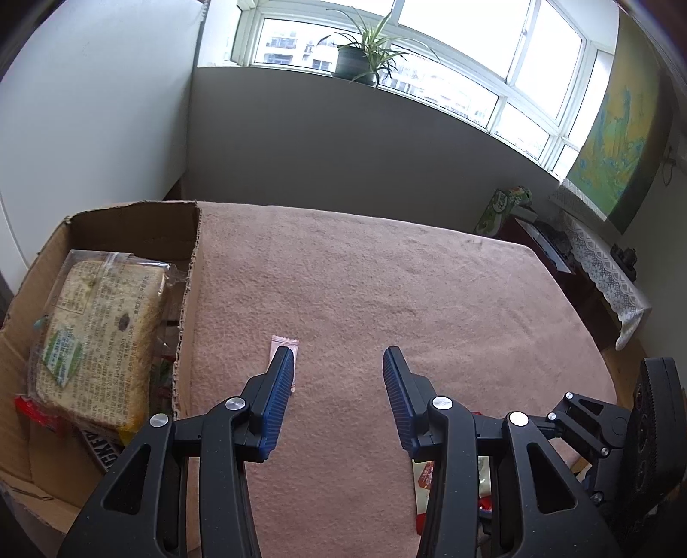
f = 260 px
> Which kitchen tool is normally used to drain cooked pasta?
A colander
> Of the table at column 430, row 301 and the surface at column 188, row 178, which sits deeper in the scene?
surface at column 188, row 178
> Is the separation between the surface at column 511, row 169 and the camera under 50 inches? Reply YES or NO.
YES
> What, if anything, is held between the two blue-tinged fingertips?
Nothing is held between the fingertips.
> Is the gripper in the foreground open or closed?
It is open.
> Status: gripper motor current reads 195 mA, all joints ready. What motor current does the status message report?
The reported motor current is 195 mA.
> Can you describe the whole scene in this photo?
A black gripper with blue-tinged fingertips reaches over a surface covered in a pinkish-brown cloth, with a small pale packet lying on it. An open cardboard box holding packaged goods is on the left. Behind are a grey wall, a wide bright window with a potted plant on its ledge, and a colourful hanging on the right.
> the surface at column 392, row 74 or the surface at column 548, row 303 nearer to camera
surface at column 548, row 303
